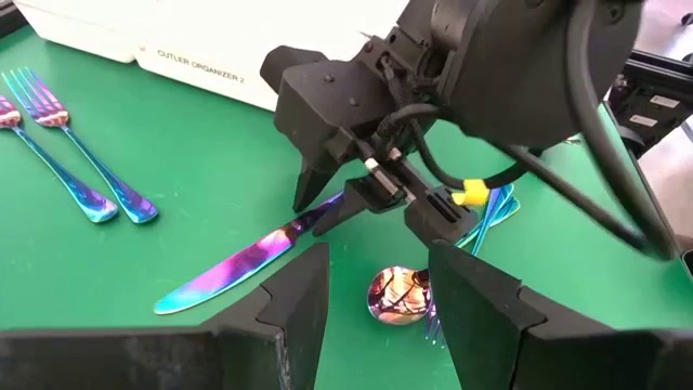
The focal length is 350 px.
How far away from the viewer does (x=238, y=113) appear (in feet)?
1.22

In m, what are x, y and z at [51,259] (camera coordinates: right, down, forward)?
(-0.208, 0.043, 0.243)

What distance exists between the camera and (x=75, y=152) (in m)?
0.30

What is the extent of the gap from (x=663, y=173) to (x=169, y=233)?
2.71 m

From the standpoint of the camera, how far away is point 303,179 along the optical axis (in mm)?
277

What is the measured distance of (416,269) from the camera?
292 millimetres

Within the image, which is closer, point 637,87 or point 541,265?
point 541,265

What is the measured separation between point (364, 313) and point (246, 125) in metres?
0.23

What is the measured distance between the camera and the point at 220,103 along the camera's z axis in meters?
0.38

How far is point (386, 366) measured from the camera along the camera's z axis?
23.9 centimetres

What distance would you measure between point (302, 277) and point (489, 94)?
0.331 ft

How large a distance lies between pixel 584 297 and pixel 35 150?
48.4 centimetres

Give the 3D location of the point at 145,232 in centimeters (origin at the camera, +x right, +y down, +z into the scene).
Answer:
(-15.7, 2.6, 26.8)

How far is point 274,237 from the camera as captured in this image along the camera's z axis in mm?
284

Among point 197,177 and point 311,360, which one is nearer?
point 311,360

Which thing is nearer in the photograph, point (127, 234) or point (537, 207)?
point (127, 234)

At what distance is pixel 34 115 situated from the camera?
0.31 metres
